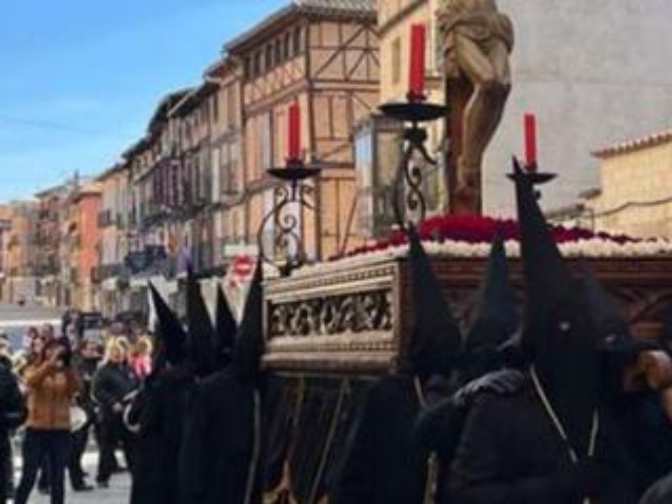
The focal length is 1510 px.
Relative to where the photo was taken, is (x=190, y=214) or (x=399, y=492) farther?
(x=190, y=214)

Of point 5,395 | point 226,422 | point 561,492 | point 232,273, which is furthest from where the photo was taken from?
point 232,273

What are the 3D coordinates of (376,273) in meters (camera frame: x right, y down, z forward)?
(0.19, 0.10, 7.04)

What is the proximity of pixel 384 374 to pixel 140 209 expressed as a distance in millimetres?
72915

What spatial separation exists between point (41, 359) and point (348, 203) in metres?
32.0

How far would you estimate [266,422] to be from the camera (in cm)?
885

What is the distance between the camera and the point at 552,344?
4.25 meters

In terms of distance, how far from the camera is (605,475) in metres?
4.26

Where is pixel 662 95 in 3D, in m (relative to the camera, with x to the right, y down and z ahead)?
(7.34, -3.52, 33.52)

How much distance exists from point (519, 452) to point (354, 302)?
3.13 metres

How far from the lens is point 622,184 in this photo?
24.2 m

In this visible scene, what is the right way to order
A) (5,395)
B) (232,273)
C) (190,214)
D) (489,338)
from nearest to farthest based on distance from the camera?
(489,338)
(5,395)
(232,273)
(190,214)

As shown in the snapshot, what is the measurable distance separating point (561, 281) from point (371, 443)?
217cm

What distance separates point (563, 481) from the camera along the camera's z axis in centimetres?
424

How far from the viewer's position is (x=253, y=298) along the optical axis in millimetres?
8957

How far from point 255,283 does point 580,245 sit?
2486 mm

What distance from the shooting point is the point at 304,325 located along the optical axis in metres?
8.44

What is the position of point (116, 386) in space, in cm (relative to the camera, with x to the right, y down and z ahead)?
(-274, 170, 1937)

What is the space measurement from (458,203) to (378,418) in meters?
2.52

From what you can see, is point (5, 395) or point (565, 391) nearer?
point (565, 391)

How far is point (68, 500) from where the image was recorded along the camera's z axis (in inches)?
721

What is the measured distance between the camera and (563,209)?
29.1m

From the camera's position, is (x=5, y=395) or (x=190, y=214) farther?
(x=190, y=214)
